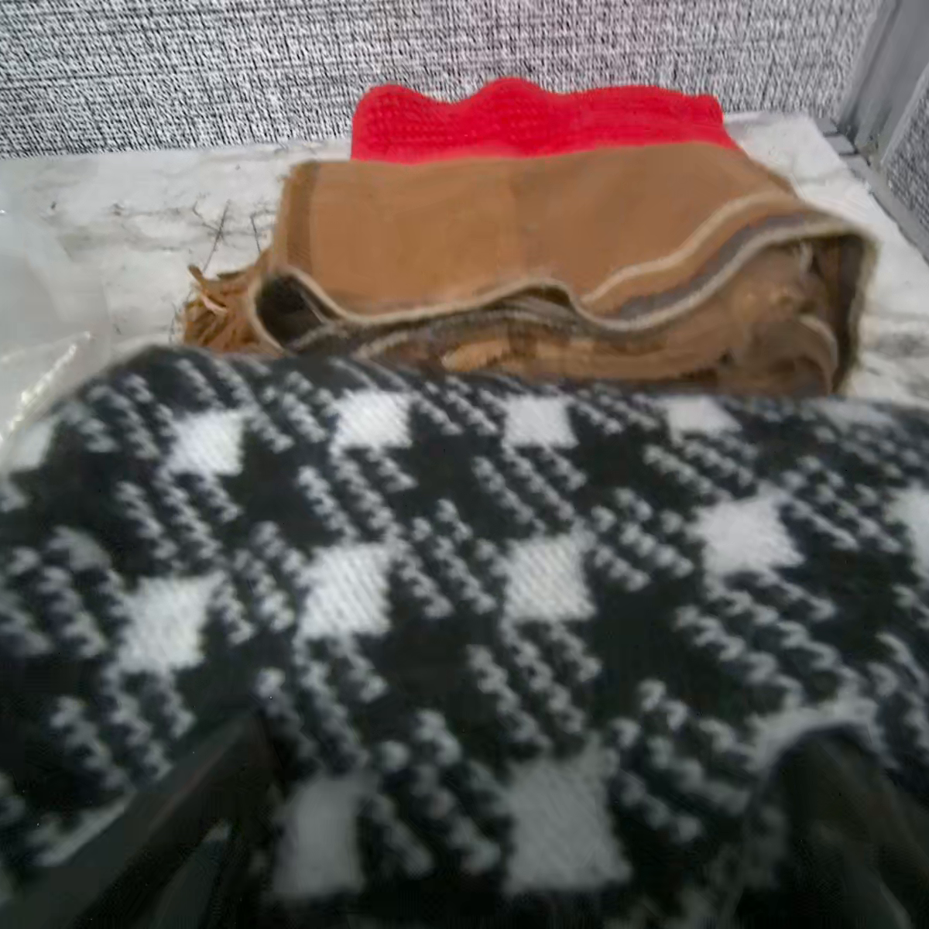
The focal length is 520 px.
- planar TCP move to the cloth at (516, 121) (centimetres): left: 1.2, up: 11.7
